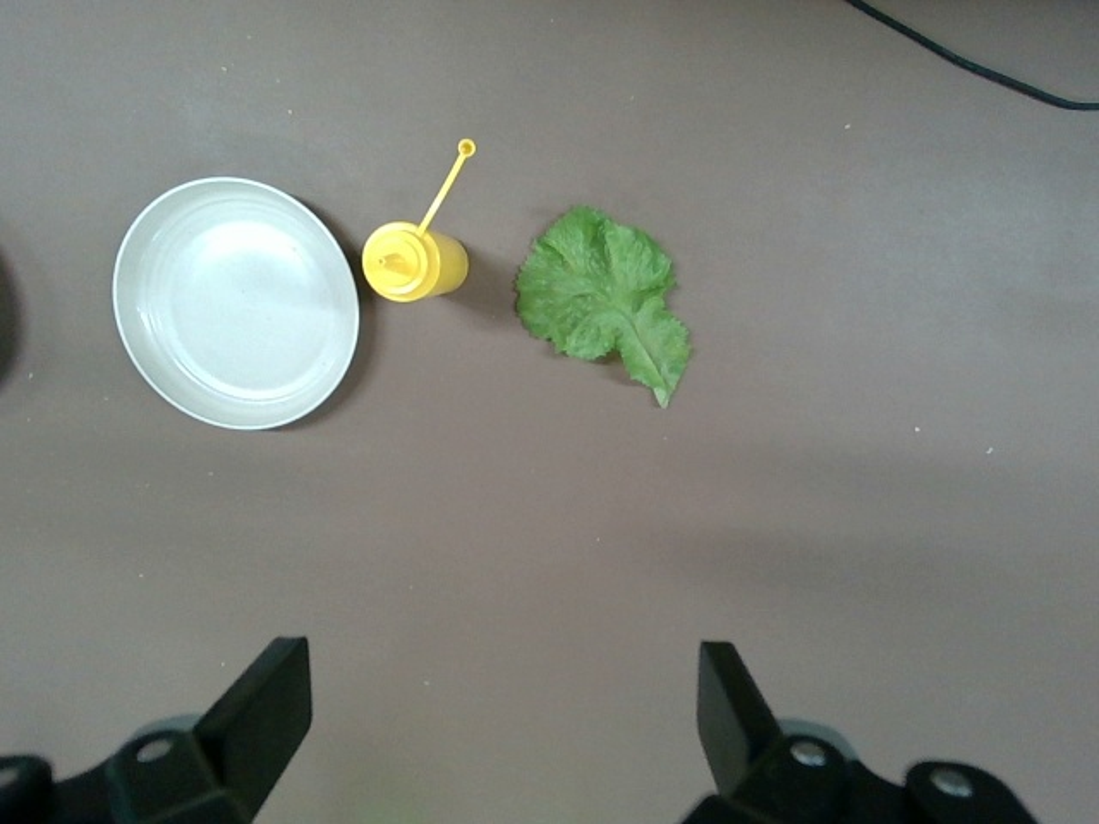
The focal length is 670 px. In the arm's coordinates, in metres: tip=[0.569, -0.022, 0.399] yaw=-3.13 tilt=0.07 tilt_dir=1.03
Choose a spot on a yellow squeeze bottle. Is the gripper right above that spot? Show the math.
Yellow squeeze bottle: pixel (414, 263)
Spot straight below the gripper: (554, 402)
Offset right in the image ~ -0.076 m
Offset up in the image ~ 0.107 m
Image right, in the arm's axes = (cos(yaw), sin(yaw)) = (cos(-3.13), sin(-3.13)) = (-1.000, -0.012)
Image up, in the arm's axes = (-sin(yaw), cos(yaw)) = (0.012, -1.000)
Move = offset right * image right + offset up * image up = -0.076 * (-1.000, -0.012) + 0.107 * (0.012, -1.000) = (0.077, -0.106) m
New position = tip + move = (0.569, -0.022) + (0.077, -0.106) = (0.646, -0.128) m
Distance to move = sqrt(0.077**2 + (-0.106)**2) = 0.131 m
Lined up (within 0.02 m)? 0.131 >= 0.02, so no
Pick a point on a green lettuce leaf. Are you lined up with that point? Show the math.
Green lettuce leaf: pixel (601, 302)
Spot straight below the gripper: (554, 402)
Offset right in the image ~ 0.039 m
Offset up in the image ~ 0.082 m
Image right, in the arm's axes = (cos(yaw), sin(yaw)) = (cos(-3.13), sin(-3.13)) = (-1.000, -0.012)
Image up, in the arm's axes = (-sin(yaw), cos(yaw)) = (0.012, -1.000)
Move = offset right * image right + offset up * image up = 0.039 * (-1.000, -0.012) + 0.082 * (0.012, -1.000) = (-0.038, -0.082) m
New position = tip + move = (0.569, -0.022) + (-0.038, -0.082) = (0.531, -0.104) m
Distance to move = sqrt((-0.038)**2 + (-0.082)**2) = 0.090 m
Lined up (within 0.02 m)? 0.090 >= 0.02, so no
